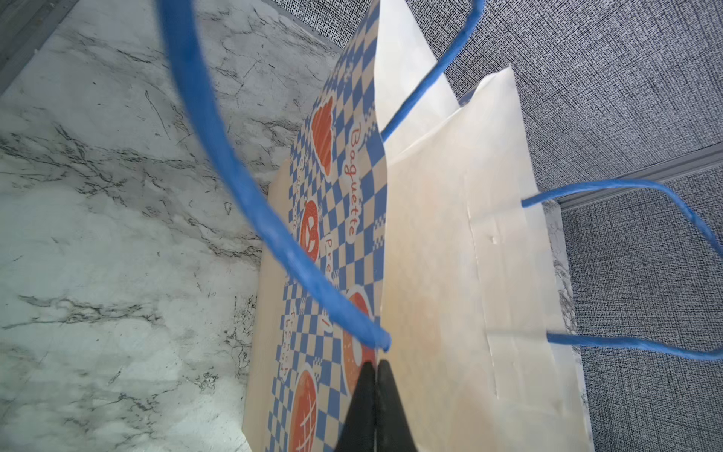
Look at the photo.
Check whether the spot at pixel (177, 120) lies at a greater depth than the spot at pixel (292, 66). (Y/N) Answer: N.
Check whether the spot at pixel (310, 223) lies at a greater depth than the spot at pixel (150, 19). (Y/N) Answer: N.
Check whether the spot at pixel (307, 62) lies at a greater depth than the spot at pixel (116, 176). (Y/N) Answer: Y.
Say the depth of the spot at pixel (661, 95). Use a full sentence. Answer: The picture puts the spot at pixel (661, 95) at a depth of 52.9 cm.
